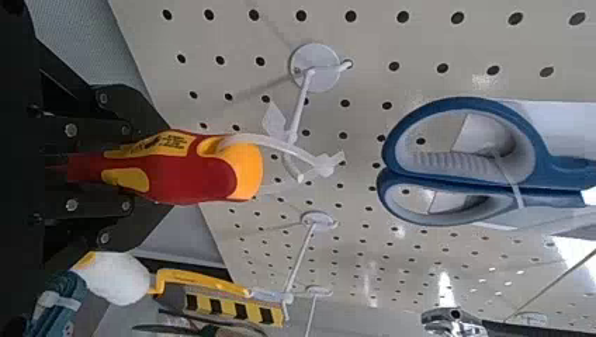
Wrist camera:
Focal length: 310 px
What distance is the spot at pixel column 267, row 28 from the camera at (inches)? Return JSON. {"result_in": 7}
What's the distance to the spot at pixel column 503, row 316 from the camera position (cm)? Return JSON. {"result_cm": 41}
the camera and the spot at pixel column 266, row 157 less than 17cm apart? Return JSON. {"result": false}
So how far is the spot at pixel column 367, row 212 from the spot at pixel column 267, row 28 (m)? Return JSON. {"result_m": 0.19}
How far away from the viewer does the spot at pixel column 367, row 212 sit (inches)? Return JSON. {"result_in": 12}
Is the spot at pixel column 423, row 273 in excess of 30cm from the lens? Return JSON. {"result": true}
